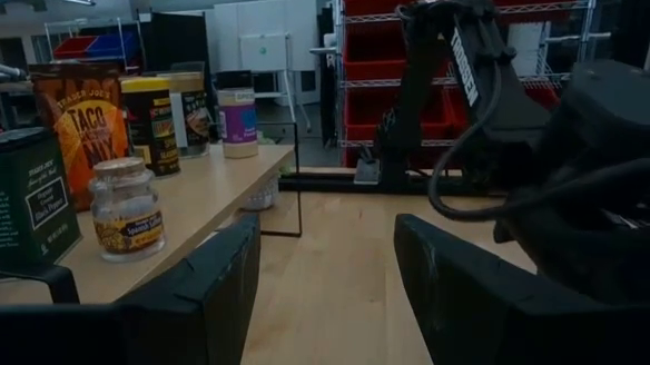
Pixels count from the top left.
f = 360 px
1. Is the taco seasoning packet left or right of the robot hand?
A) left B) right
A
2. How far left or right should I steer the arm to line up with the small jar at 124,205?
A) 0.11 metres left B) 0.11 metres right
A
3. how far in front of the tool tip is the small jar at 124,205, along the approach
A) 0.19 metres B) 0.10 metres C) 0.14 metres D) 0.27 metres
B
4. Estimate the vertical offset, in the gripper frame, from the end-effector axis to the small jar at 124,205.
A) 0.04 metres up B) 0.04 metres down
B
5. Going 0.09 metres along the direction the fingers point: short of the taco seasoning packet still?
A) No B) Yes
B
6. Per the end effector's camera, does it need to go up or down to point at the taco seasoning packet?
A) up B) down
A
